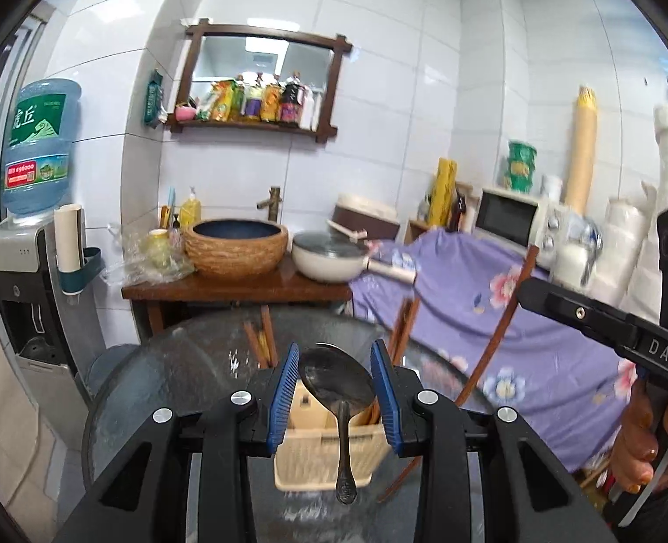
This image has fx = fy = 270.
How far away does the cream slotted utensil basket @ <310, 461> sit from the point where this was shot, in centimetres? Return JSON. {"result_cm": 23.9}
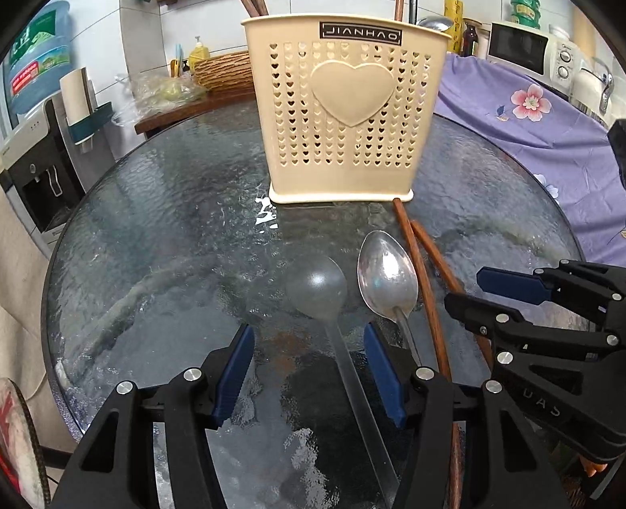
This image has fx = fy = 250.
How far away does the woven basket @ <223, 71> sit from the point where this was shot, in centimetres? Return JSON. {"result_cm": 58.0}
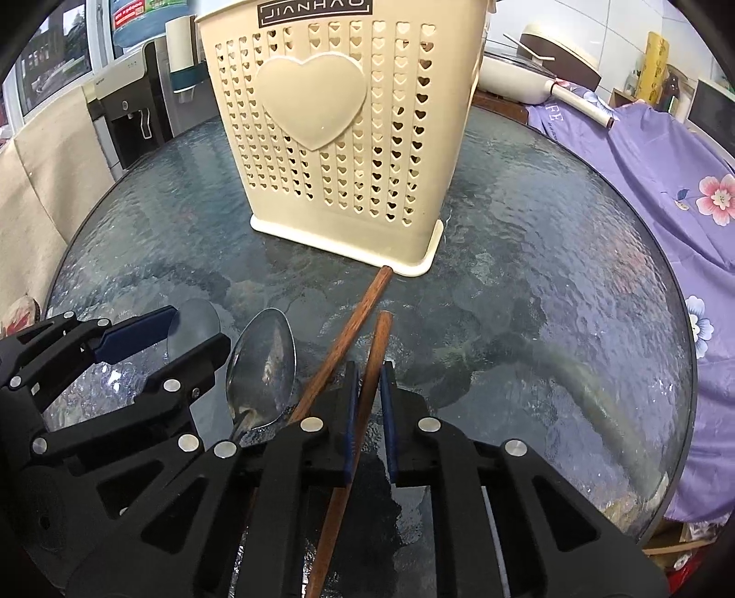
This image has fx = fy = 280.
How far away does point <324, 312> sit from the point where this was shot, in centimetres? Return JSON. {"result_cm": 15.4}
